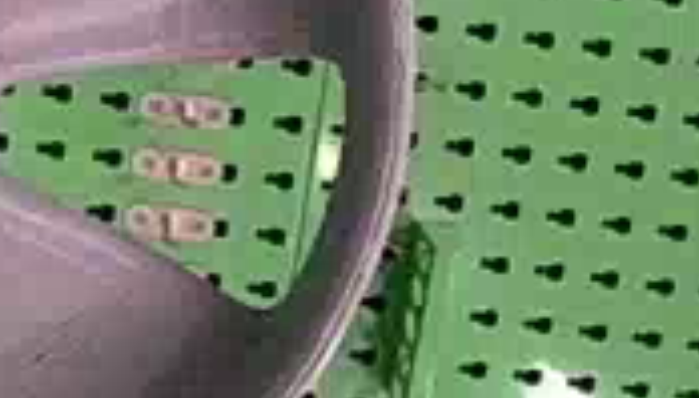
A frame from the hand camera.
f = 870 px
the point at (600,162) camera depth	80 cm
the point at (544,10) camera depth	76 cm
the point at (74,367) camera depth	22 cm
the point at (403,283) camera depth	78 cm
the point at (46,315) camera depth	22 cm
the point at (484,227) camera depth	80 cm
